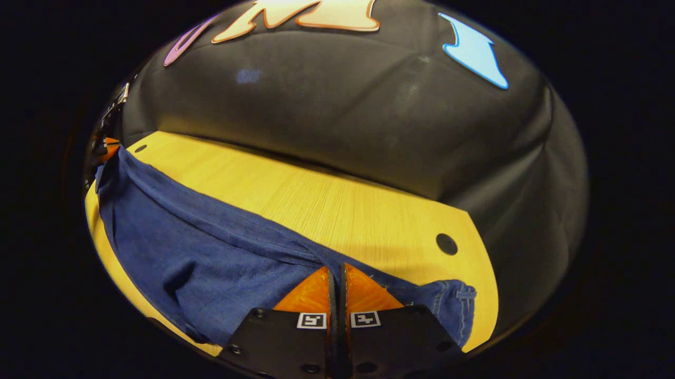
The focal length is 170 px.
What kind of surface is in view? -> It is a yellow tabletop with a wood-grain look.
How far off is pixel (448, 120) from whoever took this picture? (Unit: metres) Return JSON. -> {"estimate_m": 0.252}
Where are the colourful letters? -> On the black backdrop behind the table
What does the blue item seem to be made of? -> It seems to be made of denim fabric.
